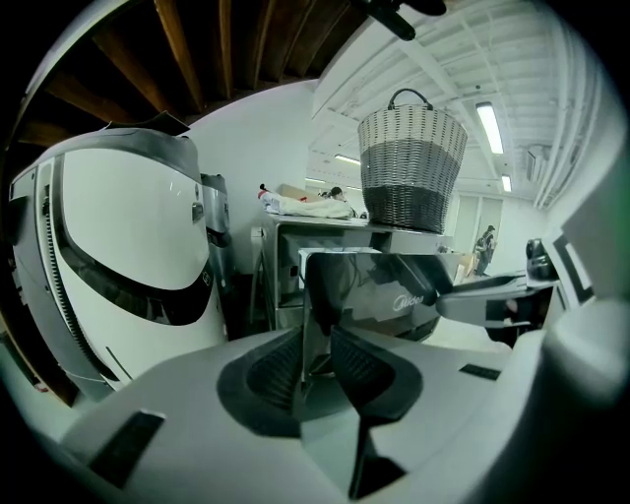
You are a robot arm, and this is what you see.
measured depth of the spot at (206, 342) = 0.340 m
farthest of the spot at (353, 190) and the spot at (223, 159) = the spot at (353, 190)
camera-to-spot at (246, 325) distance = 0.996 m
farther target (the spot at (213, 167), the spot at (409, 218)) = the spot at (213, 167)
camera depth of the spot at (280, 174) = 1.509 m
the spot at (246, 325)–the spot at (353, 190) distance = 5.644 m
